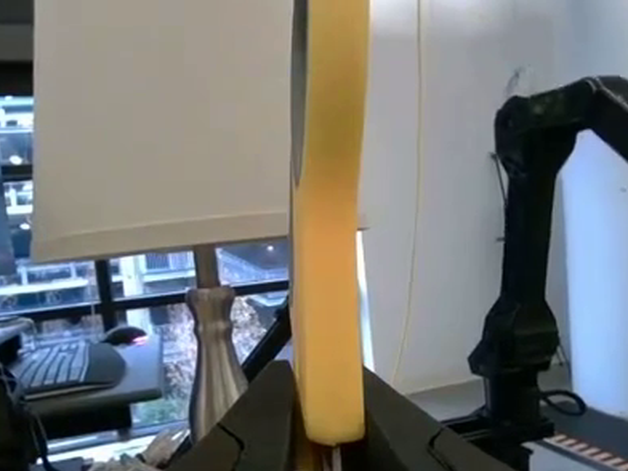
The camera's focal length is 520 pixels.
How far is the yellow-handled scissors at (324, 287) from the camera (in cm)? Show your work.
True span ≈ 1.1 cm
Opposite edges: (293, 287), (357, 288)
Span in the image = √((357 − 293)² + (288 − 287)²) = 64 px
Distance from the camera = focal length × true span / span in the image = 520 × 1.1 / 64 = 8.9 cm
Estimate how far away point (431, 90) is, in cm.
267.1
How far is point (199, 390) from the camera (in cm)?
42.2
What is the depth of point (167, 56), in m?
0.315
